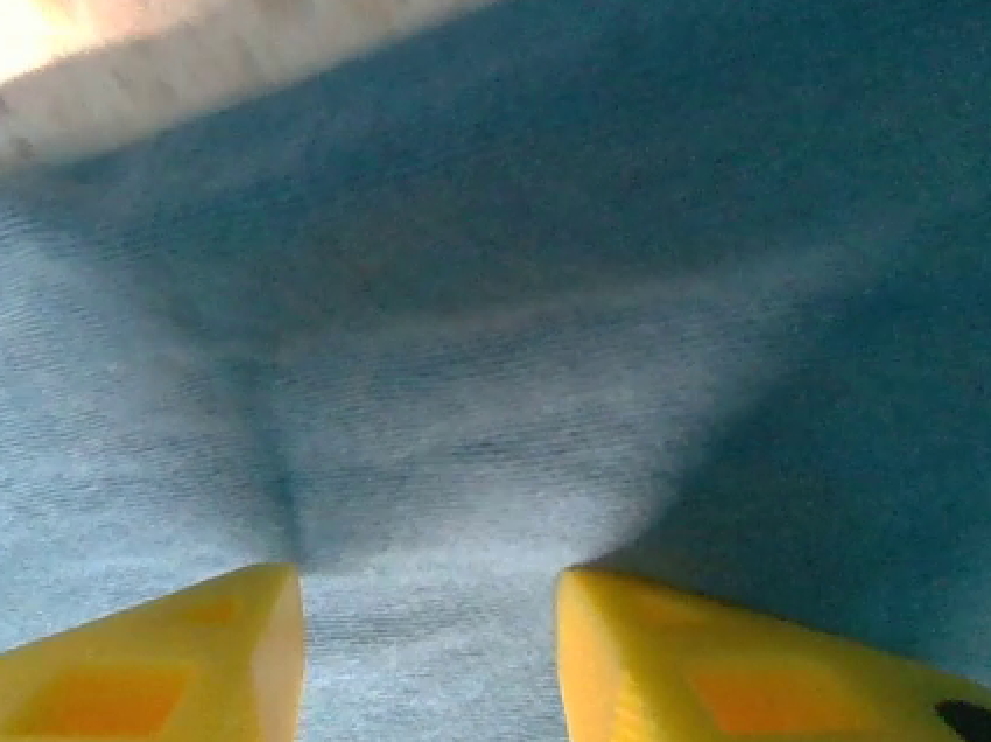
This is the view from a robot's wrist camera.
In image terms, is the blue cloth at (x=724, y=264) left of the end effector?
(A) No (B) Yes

A

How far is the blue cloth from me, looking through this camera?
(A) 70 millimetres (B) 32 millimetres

A

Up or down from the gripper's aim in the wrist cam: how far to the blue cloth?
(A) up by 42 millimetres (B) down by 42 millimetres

A

